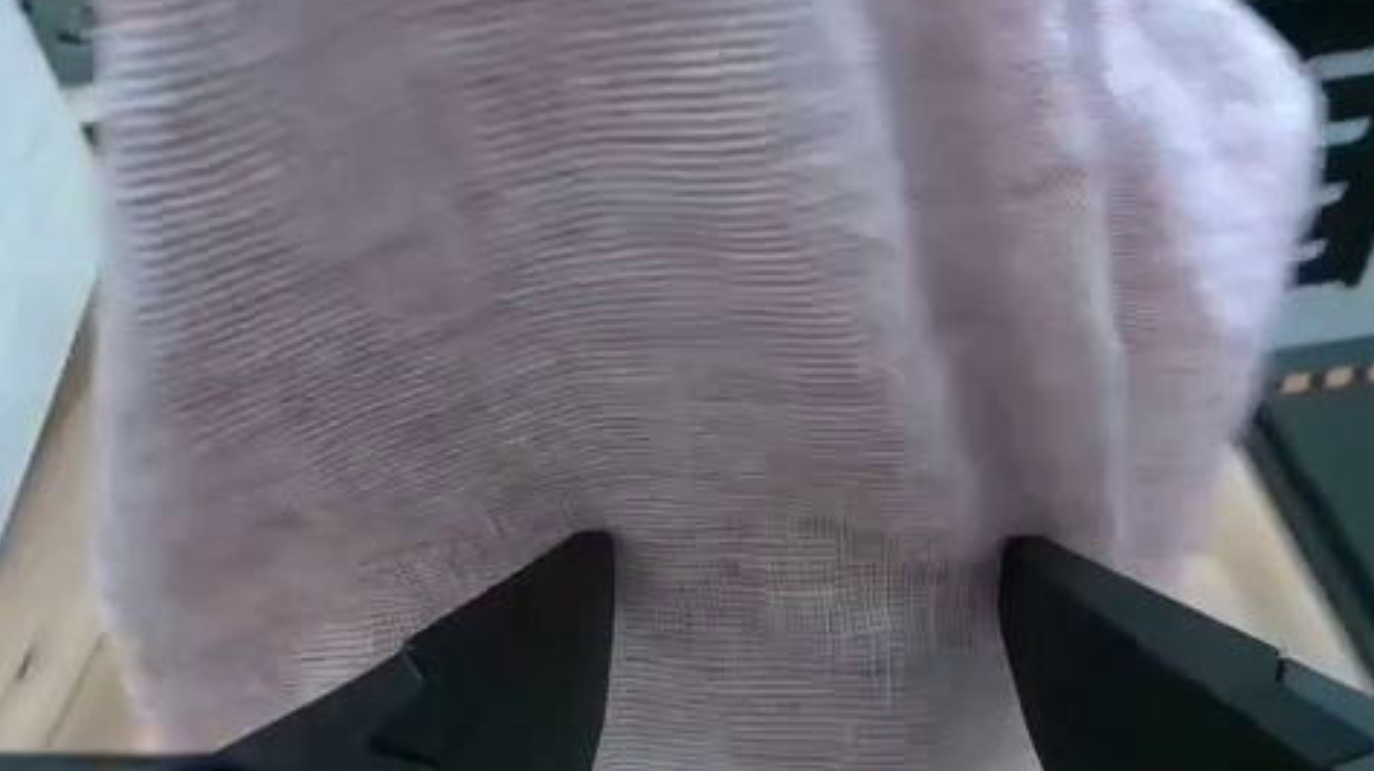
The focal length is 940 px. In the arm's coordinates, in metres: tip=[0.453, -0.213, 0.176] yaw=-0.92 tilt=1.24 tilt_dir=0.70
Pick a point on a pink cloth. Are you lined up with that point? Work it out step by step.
Pink cloth: at (778, 413)
Where the gripper would land if it went straight down: (818, 624)
Error right in the image ≈ -0.002 m
Error up in the image ≈ 0.012 m
Image right, in the arm's axes = (cos(yaw), sin(yaw)) = (cos(-0.92), sin(-0.92)) = (0.606, -0.796)
Image up, in the arm's axes = (-sin(yaw), cos(yaw)) = (0.796, 0.606)
Move = error right · image right + error up · image up = -0.002 · (0.606, -0.796) + 0.012 · (0.796, 0.606) = (0.008, 0.009) m
Goal = tip + move = (0.453, -0.213) + (0.008, 0.009) = (0.461, -0.204) m
Distance to move = √(0.008² + 0.009²) = 0.012 m
Lined up (within 0.02 m)? 0.012 < 0.02, so yes
